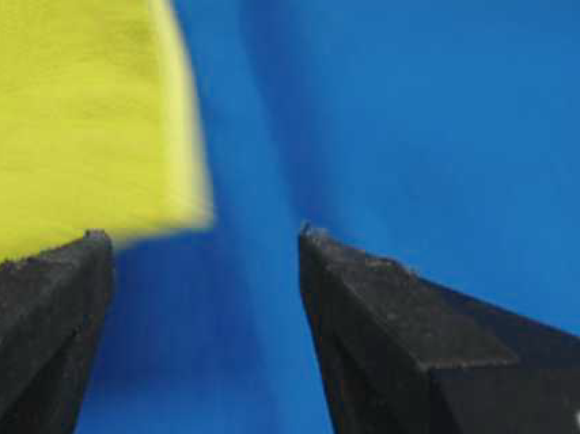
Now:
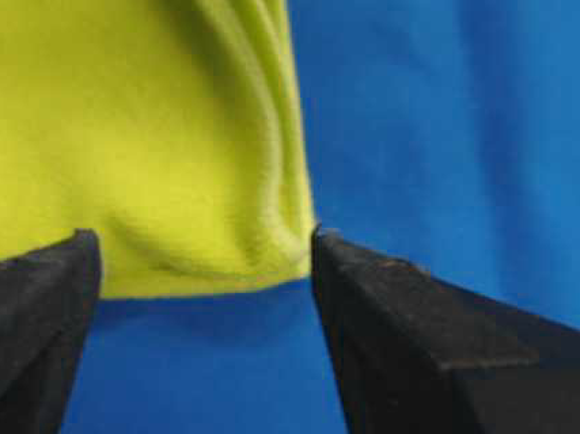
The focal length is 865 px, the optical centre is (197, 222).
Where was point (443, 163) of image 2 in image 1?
[245, 222]
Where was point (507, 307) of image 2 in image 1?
on the gripper
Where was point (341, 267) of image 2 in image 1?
on the gripper
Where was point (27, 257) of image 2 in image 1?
on the gripper
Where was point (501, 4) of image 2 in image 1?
[286, 39]
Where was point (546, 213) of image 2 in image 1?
hidden
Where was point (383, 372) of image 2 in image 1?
on the gripper
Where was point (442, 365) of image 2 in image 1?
on the gripper
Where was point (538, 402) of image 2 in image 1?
on the gripper
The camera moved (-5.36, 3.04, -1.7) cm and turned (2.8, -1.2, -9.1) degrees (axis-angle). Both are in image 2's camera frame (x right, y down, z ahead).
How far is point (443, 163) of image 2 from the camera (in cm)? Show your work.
In image 1: (245, 222)
Lens distortion: small
With the camera's turn undone = (245, 222) rotated by (-2.8, 1.2, 9.1) degrees = (259, 273)
Shift in x = 259 - 443 = -184 px
Pixels from centre = 259 - 197 = 62 px
Depth = (focal length × move right - pixels from centre × move ahead) / shift = (865 × (-5.36) - 62 × (-1.7)) / (-184) = (-4636.4 - (-105.4)) / (-184) = -4531 / (-184) = 24.6 cm
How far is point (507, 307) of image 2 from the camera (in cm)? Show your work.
In image 1: it moves with the camera, so can't triangulate
Depth by eye ≈ 11.5 cm
